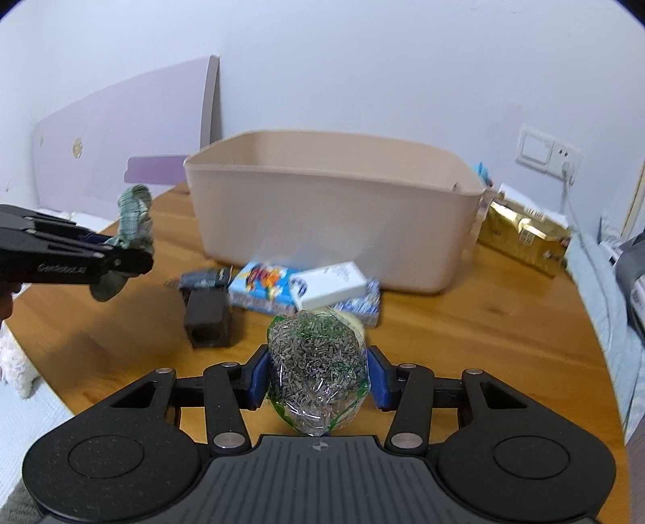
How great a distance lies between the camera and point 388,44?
500 millimetres

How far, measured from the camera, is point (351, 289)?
0.25 metres

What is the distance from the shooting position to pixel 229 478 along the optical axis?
4.5 cm

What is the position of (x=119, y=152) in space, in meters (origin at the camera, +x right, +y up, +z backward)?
(-0.698, 0.453, -0.795)

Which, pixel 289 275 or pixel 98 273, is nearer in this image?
pixel 98 273

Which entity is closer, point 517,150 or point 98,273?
point 98,273

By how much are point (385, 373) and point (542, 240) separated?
0.36 meters

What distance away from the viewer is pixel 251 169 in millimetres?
230

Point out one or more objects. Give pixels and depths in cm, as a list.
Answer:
- white box (329,284): 24.6 cm

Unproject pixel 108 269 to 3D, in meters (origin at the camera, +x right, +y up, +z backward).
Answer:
(-0.138, 0.009, -0.159)

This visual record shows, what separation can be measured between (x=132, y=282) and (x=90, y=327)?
0.08m

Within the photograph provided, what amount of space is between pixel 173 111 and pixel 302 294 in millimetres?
780

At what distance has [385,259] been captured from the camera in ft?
0.87

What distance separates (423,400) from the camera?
0.07 m

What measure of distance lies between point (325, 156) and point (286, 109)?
38.7cm

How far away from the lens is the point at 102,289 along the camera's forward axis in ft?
0.55

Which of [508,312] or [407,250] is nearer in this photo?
[407,250]

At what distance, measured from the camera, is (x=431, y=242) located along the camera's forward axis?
245 millimetres
